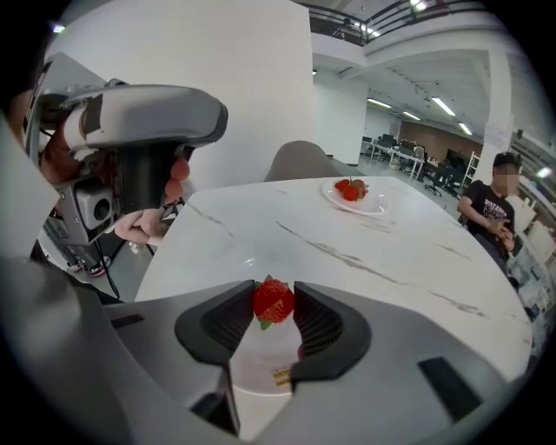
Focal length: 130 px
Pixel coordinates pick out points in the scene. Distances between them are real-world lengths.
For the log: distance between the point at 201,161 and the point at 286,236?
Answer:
1140 mm.
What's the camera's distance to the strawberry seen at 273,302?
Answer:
95 mm.
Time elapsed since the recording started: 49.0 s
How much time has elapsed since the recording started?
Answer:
49.0 s have elapsed since the recording started.
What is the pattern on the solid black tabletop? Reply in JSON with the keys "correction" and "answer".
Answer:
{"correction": "The tabletop is white, not solid black.", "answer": "It has thin, dark marble-like veins."}
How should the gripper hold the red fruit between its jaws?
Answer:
Hold it with a light, steady squeeze so the soft fruit isn't crushed or bruised.
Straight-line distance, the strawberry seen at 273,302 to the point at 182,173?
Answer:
128 mm.
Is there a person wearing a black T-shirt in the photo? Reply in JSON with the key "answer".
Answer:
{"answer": "yes"}
